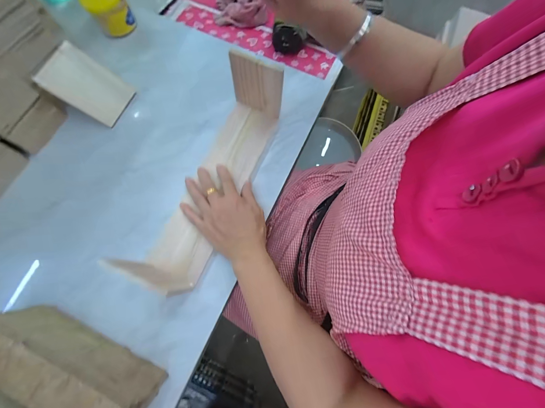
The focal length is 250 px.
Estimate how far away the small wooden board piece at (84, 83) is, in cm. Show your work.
Endpoints: (47, 60), (123, 112)
Actual size: about 16.1 cm
Size in pixels = sqrt((123 - 47)^2 + (112 - 60)^2) = 92 px
Depth = focal length * actual size / size in pixels = 250 * 16.1 / 92 = 43.8 cm
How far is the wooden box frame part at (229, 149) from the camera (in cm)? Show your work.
Endpoints: (277, 65), (144, 284)
Actual size: about 40.1 cm
Size in pixels = sqrt((277 - 144)^2 + (284 - 65)^2) = 256 px
Depth = focal length * actual size / size in pixels = 250 * 40.1 / 256 = 39.2 cm
